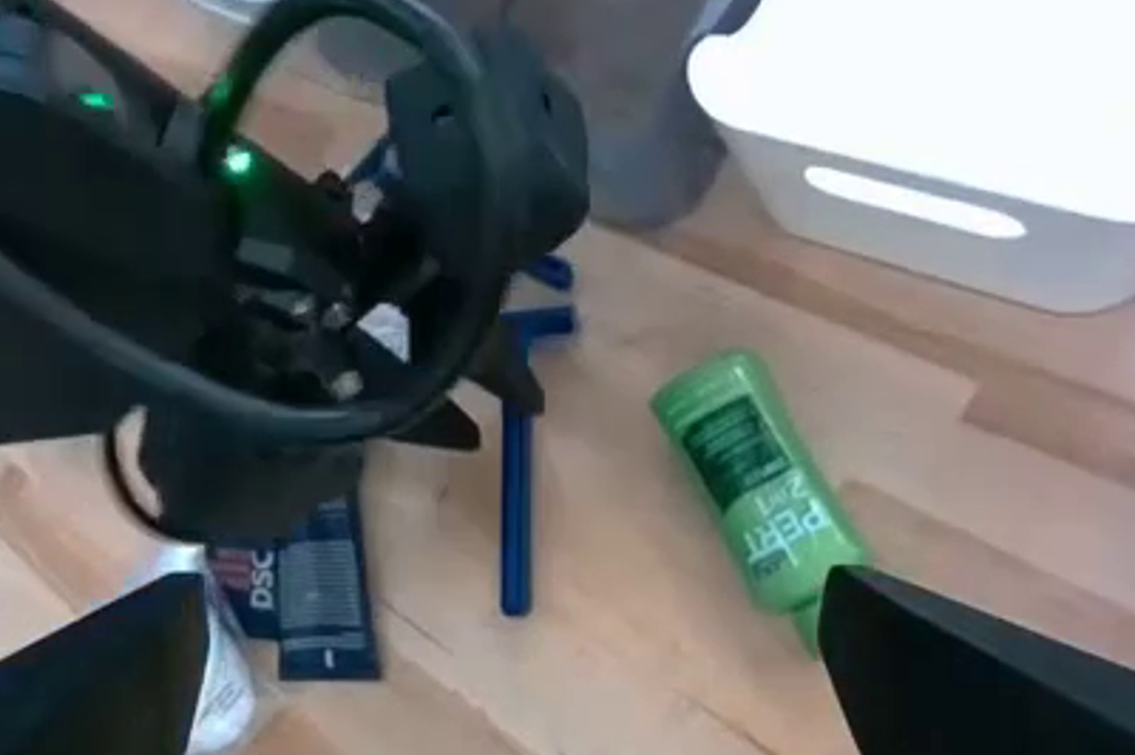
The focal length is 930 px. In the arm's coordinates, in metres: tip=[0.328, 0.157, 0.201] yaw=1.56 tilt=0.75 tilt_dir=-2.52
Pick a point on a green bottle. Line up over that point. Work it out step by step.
Green bottle: at (790, 537)
Where the gripper would land: (807, 651)
Error right in the image ≈ 0.001 m
Error up in the image ≈ 0.032 m
Image right, in the arm's axes = (cos(yaw), sin(yaw)) = (cos(1.56), sin(1.56)) = (0.011, 1.000)
Image up, in the arm's axes = (-sin(yaw), cos(yaw)) = (-1.000, 0.011)
Move = error right × image right + error up × image up = 0.001 × (0.011, 1.000) + 0.032 × (-1.000, 0.011) = (-0.032, 0.001) m
New position = tip + move = (0.328, 0.157) + (-0.032, 0.001) = (0.296, 0.158) m
Distance to move = √((-0.032)² + 0.001²) = 0.032 m
Lined up before moving (within 0.02 m)? 0.032 ≥ 0.02, so no
